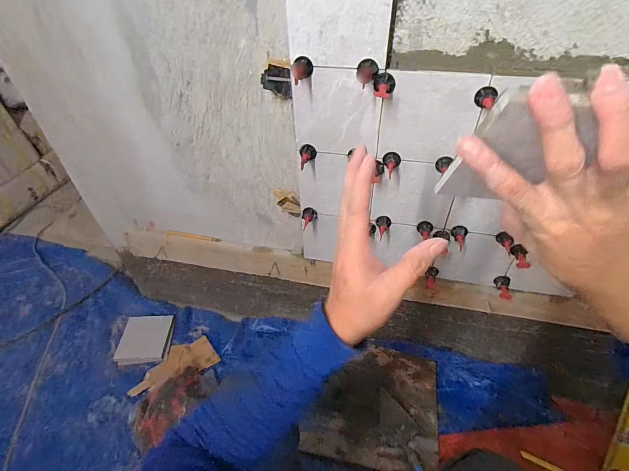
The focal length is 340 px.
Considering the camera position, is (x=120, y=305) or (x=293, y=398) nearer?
(x=293, y=398)

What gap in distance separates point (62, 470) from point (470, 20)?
51.46 inches

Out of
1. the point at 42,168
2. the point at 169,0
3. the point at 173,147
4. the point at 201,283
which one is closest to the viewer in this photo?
the point at 169,0

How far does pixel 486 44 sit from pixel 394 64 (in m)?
0.128

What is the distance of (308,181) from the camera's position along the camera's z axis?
0.688 m

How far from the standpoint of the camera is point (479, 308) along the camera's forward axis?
0.829 meters

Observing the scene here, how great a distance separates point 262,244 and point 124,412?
64.1 centimetres

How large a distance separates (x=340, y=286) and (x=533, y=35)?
44.3cm

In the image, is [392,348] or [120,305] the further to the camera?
[120,305]

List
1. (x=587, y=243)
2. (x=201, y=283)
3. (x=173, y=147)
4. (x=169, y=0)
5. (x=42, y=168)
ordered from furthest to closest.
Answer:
(x=42, y=168) → (x=201, y=283) → (x=173, y=147) → (x=169, y=0) → (x=587, y=243)

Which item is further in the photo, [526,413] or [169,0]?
[526,413]

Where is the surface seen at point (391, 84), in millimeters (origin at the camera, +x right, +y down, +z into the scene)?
(118, -231, 525)

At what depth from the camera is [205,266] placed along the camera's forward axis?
1.010 meters

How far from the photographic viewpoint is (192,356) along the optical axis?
108.9 centimetres

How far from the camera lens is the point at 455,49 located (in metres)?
0.494

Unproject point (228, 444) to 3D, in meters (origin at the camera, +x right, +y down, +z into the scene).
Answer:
(-0.241, 0.591, 0.964)

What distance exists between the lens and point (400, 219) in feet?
2.304

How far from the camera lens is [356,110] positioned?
567 mm

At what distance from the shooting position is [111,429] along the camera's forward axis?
37.30 inches

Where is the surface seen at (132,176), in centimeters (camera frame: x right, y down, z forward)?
(-43.5, -14.2, 82.0)

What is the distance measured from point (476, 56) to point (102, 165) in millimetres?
806

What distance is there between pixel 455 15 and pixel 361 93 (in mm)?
161

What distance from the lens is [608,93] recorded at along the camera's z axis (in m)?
0.191
